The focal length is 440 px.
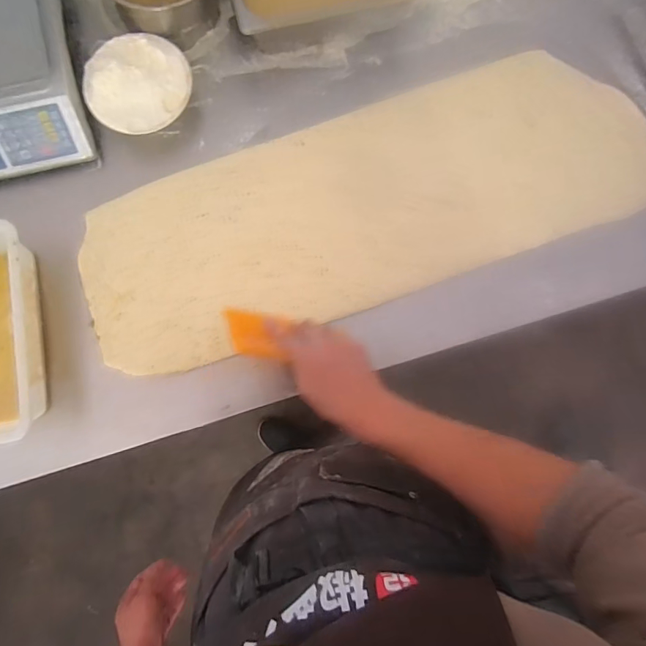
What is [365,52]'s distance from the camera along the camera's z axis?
76.8 centimetres

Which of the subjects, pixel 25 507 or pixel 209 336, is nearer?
pixel 209 336

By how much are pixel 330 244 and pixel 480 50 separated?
48.0 cm

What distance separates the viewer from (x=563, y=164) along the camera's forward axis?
0.773 m

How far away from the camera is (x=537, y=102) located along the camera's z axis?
76.8cm

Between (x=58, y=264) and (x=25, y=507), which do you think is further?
(x=25, y=507)

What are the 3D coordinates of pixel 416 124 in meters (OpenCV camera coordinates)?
(0.163, -0.354, 0.760)

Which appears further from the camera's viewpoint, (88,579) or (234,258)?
(88,579)

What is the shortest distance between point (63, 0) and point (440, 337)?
893 mm

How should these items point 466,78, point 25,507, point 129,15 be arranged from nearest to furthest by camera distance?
point 129,15, point 466,78, point 25,507

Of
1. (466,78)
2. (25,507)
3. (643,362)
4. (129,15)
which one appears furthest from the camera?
(643,362)

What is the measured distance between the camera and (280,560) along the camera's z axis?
1.339ft

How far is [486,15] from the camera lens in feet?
2.604

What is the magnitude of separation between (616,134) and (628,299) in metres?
1.033

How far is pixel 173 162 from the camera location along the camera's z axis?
73.4 centimetres

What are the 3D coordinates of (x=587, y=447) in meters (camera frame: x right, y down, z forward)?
(0.894, 0.414, 1.590)

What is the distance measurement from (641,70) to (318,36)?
60.8 centimetres

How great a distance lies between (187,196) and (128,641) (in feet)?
2.077

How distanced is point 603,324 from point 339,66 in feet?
4.471

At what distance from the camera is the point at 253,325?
0.561 meters

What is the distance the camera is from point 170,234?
69.7cm

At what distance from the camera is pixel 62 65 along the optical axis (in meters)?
0.630

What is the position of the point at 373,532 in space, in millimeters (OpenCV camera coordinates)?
(46, 197, 433)
